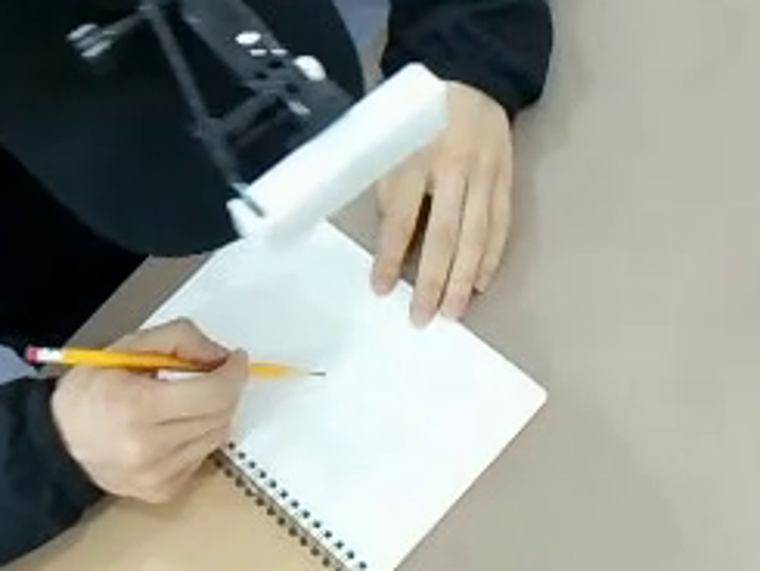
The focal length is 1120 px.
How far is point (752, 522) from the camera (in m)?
0.548
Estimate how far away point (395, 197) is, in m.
0.610
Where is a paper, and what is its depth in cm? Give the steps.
Position in the image: (380, 445)
Opposite edges: (254, 463), (408, 309)
Span in the image = sqrt((408 - 254)^2 + (463 - 309)^2) = 218 px
Actual span ≈ 12.0 cm
Depth = focal length * actual span / span in the image = 1120 * 12.0 / 218 = 61.7 cm
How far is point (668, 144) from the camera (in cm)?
63.3
